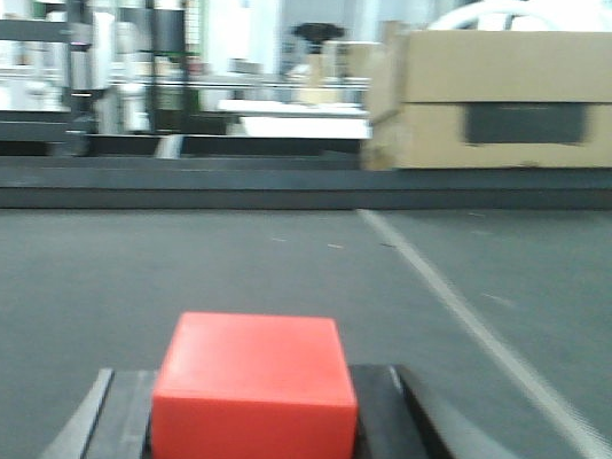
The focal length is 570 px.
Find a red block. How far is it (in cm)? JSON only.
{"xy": [253, 415], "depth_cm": 9.1}
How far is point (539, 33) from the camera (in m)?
1.019
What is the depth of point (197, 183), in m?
1.027
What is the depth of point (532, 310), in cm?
71.4
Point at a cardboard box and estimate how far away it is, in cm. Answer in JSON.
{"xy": [460, 98], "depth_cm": 102.2}
